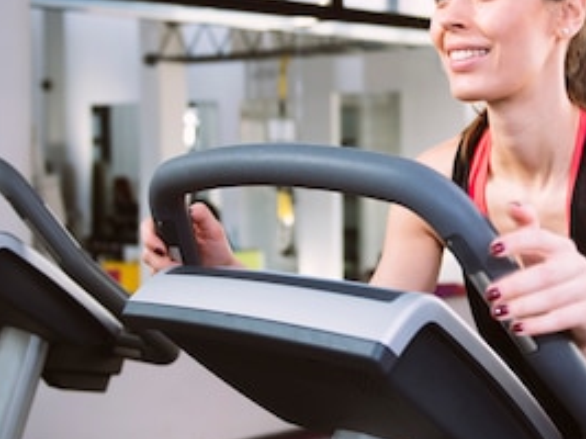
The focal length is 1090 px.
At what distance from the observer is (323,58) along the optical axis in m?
10.5

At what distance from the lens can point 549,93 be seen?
1.46 meters

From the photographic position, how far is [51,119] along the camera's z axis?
13.6 metres

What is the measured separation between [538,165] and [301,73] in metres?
9.58

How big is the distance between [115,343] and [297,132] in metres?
8.87

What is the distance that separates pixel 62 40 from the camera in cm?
1336

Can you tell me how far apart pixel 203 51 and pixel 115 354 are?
1053 centimetres

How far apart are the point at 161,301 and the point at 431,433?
282mm

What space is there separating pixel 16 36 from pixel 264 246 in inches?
283

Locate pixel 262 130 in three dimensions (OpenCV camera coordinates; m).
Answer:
(-0.31, -0.93, 11.50)

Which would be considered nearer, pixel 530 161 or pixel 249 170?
pixel 249 170

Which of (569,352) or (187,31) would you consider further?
(187,31)

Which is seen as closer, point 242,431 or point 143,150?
point 242,431

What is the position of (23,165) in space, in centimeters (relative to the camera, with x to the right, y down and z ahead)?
(-109, -22, 457)

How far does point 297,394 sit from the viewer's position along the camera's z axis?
42.5 inches

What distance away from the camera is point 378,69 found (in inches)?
388

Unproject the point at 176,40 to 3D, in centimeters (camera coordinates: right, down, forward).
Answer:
(-122, -189, 1167)

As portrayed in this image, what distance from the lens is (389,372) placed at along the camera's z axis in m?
0.90

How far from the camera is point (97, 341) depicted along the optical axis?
1.98 meters

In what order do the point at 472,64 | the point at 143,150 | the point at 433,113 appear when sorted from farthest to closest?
the point at 143,150, the point at 433,113, the point at 472,64

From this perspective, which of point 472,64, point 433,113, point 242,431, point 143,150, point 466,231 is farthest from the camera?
point 143,150

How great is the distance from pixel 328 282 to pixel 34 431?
12.7ft

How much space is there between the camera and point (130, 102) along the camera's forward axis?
12516 millimetres
